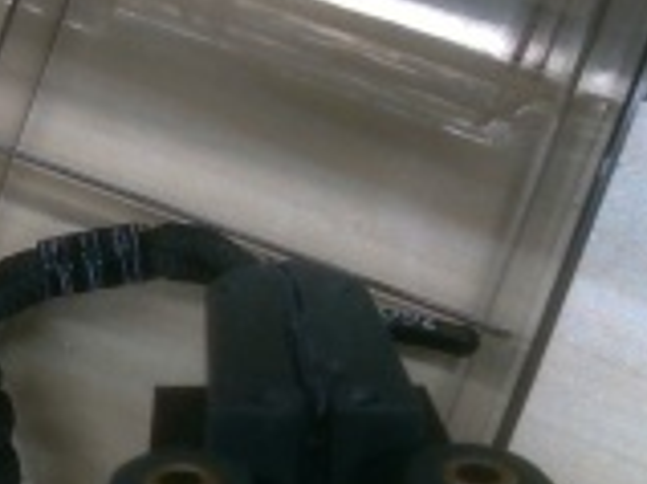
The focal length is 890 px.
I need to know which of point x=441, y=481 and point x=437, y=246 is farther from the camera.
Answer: Farther: point x=437, y=246
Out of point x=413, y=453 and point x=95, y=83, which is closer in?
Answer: That would be point x=413, y=453.
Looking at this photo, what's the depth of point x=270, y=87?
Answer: It's roughly 12.9 centimeters from the lens.
